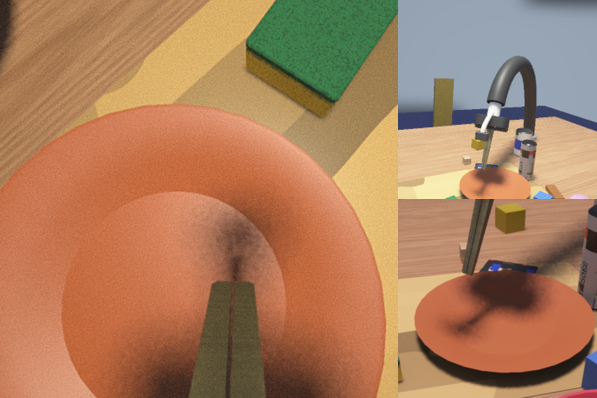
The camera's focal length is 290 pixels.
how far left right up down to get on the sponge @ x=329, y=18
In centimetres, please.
That's 5.1 cm right and 9.5 cm up.
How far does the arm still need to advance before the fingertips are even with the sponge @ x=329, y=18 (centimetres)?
Approximately 10.1 cm.
